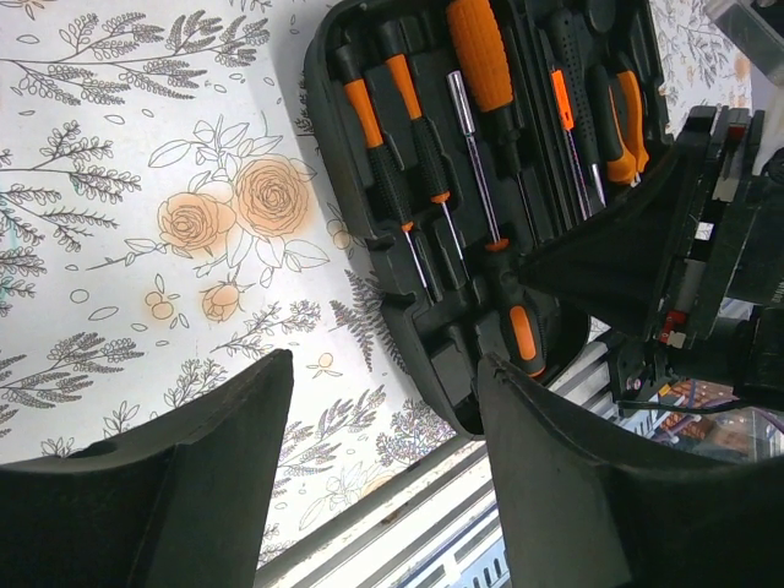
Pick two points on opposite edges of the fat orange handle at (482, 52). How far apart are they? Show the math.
Real size: about 2.6 cm
Edge pixels: (458, 60), (503, 46)
Apparent size = sqrt((503 - 458)^2 + (60 - 46)^2) = 47 px
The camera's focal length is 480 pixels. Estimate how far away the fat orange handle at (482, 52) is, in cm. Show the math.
Distance = focal length * real size / apparent size = 480 * 2.6 / 47 = 26.6 cm
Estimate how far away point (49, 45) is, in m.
0.181
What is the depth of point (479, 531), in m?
0.342
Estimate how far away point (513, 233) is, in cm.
29.9
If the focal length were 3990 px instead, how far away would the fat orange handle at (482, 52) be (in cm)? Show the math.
Distance = focal length * real size / apparent size = 3990 * 2.6 / 47 = 220.7 cm
